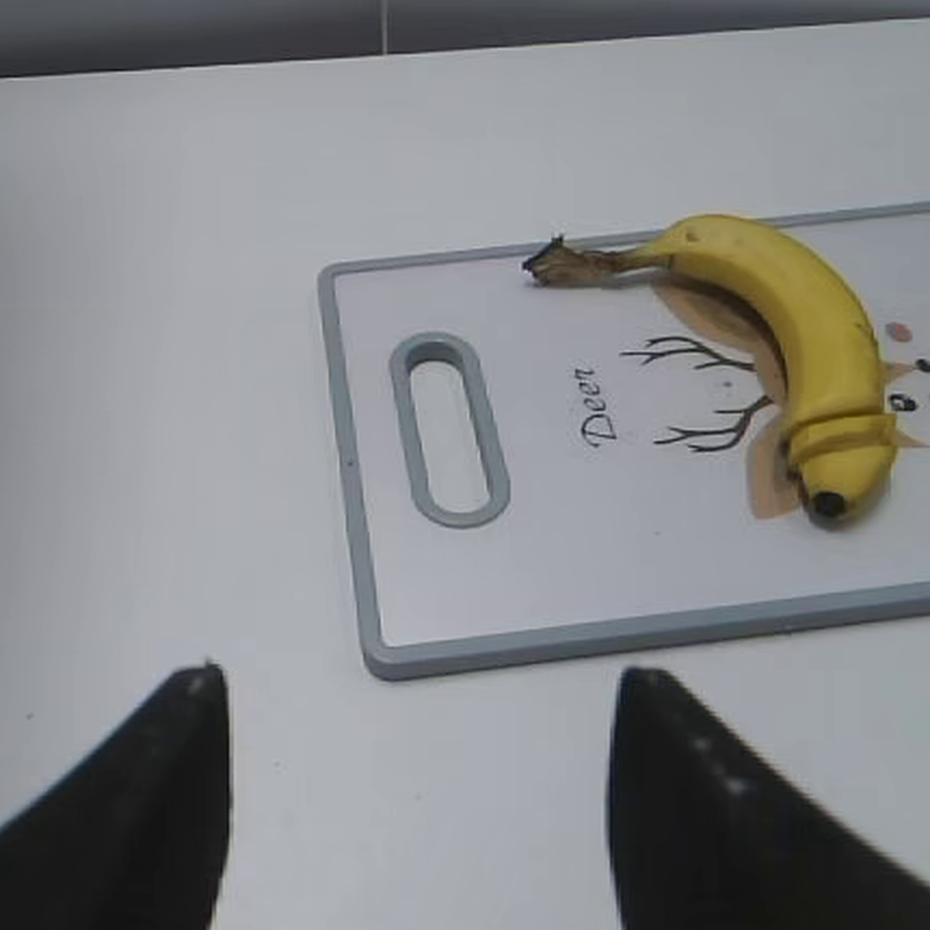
how far the board at <567, 587> from gripper fingers
Reply in plain English.
About 29 cm straight-line.

